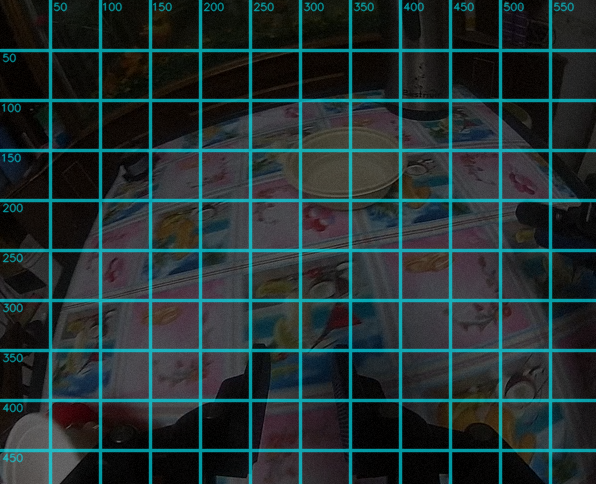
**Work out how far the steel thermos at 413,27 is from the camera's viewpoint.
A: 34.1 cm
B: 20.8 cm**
A

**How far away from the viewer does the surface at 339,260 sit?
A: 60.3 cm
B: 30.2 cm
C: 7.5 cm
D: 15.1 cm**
B

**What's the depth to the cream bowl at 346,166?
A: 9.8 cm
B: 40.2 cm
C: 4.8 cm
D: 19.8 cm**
B

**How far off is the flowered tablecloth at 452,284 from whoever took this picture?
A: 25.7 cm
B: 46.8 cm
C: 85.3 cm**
A

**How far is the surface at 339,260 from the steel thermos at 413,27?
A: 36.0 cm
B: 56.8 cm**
A

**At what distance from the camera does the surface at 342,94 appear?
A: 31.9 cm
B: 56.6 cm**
B

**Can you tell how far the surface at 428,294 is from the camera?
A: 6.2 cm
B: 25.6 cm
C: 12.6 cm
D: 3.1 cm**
B

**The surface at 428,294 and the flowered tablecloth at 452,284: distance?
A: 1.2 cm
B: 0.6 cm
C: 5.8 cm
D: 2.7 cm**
D

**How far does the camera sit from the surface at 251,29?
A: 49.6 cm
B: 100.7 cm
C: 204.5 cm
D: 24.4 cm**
B

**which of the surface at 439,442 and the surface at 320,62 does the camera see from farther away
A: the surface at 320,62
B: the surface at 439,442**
A

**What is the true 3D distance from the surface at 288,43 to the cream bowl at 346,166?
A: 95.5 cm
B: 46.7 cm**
A

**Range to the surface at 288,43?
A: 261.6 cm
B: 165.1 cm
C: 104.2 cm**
C

